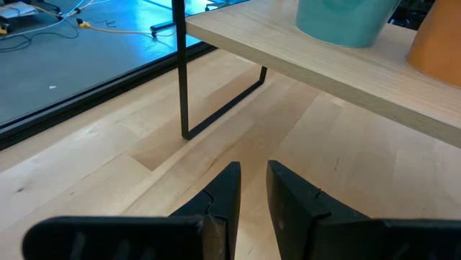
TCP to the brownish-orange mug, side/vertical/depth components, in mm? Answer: right by 137 mm, up by 50 mm, forward by 81 mm
